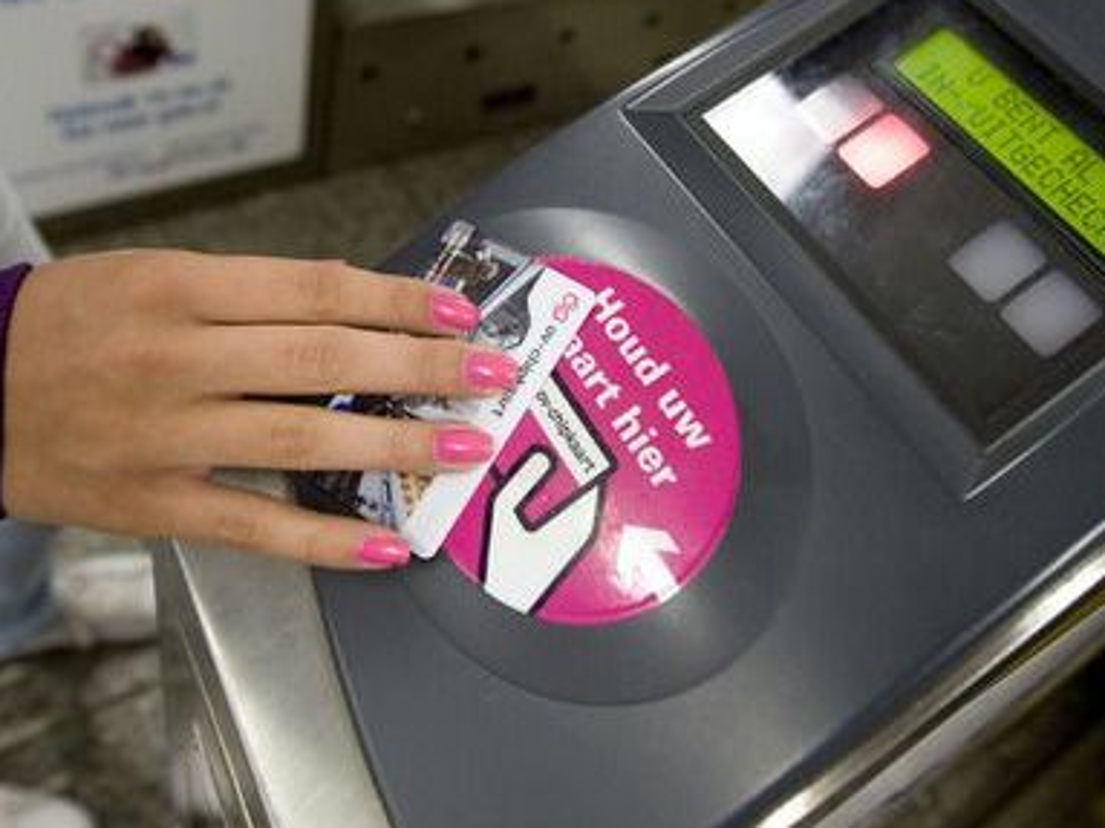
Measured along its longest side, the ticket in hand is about 8.9 cm.
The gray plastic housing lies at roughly 40.6 cm from the camera.
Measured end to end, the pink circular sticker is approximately 9.3 cm.
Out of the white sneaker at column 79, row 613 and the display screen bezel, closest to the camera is the display screen bezel.
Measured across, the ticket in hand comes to 5.2 cm.
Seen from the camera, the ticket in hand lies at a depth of 42.5 cm.
